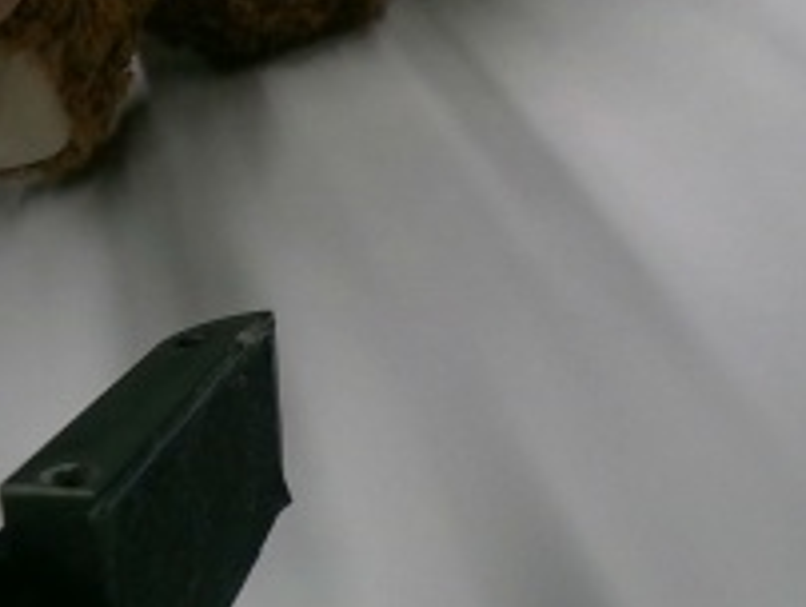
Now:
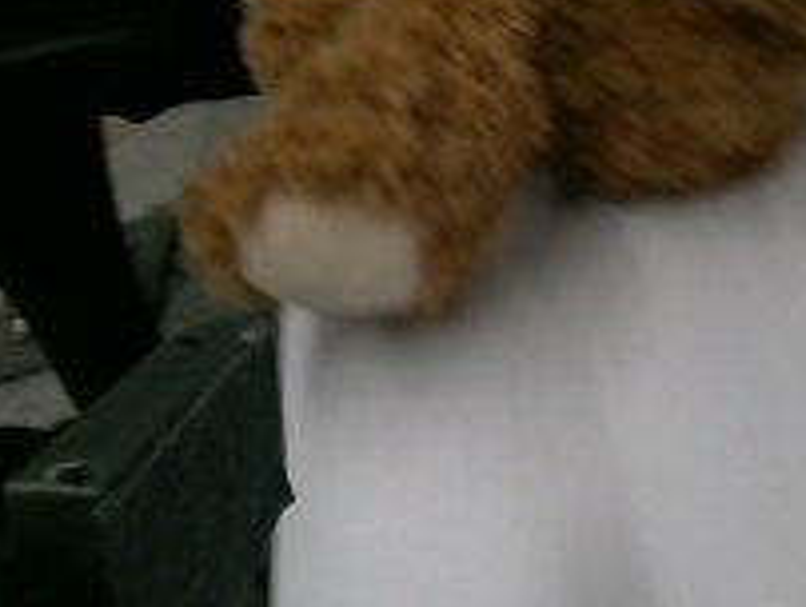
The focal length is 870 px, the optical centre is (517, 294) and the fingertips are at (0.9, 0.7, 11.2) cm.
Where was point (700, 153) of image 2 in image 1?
out of view
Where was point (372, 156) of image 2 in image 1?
out of view
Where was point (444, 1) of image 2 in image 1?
out of view
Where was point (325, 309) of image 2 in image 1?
out of view
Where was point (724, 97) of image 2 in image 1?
out of view
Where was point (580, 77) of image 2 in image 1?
out of view
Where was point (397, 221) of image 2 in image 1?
[28, 63]
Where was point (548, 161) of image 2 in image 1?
[185, 36]
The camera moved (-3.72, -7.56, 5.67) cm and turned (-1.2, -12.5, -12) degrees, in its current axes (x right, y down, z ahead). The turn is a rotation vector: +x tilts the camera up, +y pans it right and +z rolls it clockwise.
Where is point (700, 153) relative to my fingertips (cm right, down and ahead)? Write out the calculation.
Match in image 1: out of view, so can't triangulate
Depth by eye ≈ 24.8 cm
Right of the camera = (x − centre x) × depth ÷ focal length = (700 − 517) × 24.8 ÷ 870 = 5.2 cm
Down from the camera = (y − centre y) × depth ÷ focal length = (153 − 294) × 24.8 ÷ 870 = -4.0 cm
From the fingertips = (right, down, depth) − fingertips = (5.2, -4.0, 24.8) − (0.9, 0.7, 11.2) = (4.3, -4.7, 13.6) cm
Between the fingers? no
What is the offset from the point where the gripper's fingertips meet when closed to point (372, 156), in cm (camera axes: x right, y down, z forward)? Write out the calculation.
Match in image 1: out of view, so can't triangulate
Depth by eye ≈ 20.1 cm
Right of the camera = (x − centre x) × depth ÷ focal length = (372 − 517) × 20.1 ÷ 870 = -3.4 cm
Down from the camera = (y − centre y) × depth ÷ focal length = (156 − 294) × 20.1 ÷ 870 = -3.2 cm
From the fingertips = (right, down, depth) − fingertips = (-3.4, -3.2, 20.1) − (0.9, 0.7, 11.2) = (-4.3, -3.9, 8.9) cm
Between the fingers? no
